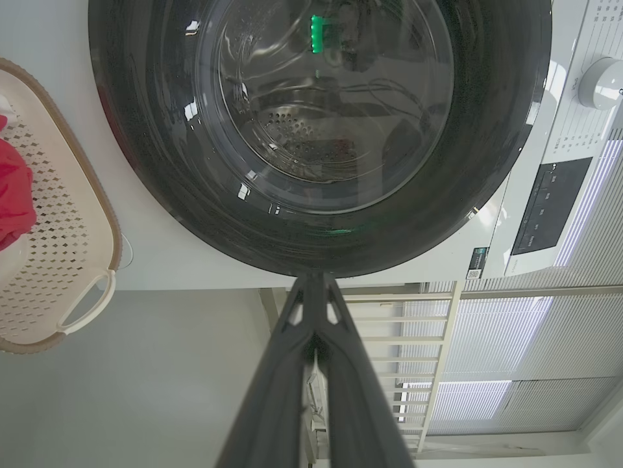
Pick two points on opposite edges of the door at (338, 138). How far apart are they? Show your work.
True size ≈ 45.0 cm
Edge pixels: (120, 138), (525, 138)
Size in pixels = 525 - 120 = 405 px
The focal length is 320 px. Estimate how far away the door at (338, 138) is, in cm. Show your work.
Distance = focal length * true size / size in pixels = 320 * 45.0 / 405 = 35.6 cm
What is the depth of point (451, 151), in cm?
36.1
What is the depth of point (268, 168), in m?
0.432
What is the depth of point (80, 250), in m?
0.439
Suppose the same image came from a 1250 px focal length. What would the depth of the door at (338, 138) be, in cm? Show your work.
Distance = focal length * true size / size in pixels = 1250 * 45.0 / 405 = 138.9 cm
